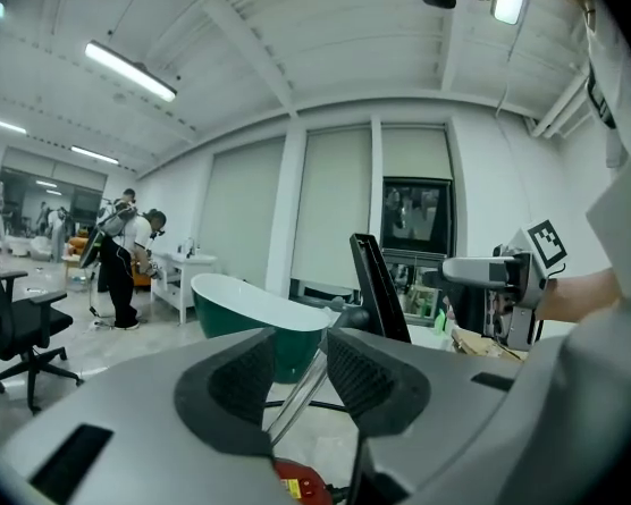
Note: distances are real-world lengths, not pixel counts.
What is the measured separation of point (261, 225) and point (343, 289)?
1247 mm

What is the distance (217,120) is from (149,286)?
2926 millimetres

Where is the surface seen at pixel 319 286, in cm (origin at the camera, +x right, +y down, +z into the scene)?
(5.4, 44.1, 220.4)

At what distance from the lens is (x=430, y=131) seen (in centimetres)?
148.3

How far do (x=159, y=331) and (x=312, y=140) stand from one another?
277.6cm

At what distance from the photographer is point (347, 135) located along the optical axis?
5.776 feet

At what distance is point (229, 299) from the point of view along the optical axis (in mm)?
1532

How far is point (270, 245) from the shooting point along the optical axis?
177.1 centimetres

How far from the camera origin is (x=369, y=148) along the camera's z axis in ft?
5.505

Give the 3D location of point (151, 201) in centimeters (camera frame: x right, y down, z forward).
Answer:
(-363.0, -111.5, 275.6)

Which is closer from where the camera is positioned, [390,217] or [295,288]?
[390,217]

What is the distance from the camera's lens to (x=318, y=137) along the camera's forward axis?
186.7 cm

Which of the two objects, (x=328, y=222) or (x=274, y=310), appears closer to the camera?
(x=274, y=310)

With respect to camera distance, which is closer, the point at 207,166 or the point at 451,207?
the point at 451,207

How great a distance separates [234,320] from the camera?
1062mm

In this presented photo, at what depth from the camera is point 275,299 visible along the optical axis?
1639 mm

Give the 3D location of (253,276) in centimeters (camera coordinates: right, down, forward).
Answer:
(-74.0, 29.3, 197.5)

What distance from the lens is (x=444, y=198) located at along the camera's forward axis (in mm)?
1475

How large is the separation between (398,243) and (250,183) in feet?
6.417

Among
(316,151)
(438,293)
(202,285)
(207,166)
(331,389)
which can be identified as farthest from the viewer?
(207,166)

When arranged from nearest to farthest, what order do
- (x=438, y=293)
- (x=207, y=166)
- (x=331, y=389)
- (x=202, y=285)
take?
(x=331, y=389)
(x=202, y=285)
(x=438, y=293)
(x=207, y=166)

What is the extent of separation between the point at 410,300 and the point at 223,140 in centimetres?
334.3

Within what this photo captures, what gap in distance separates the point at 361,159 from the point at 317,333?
1.736m
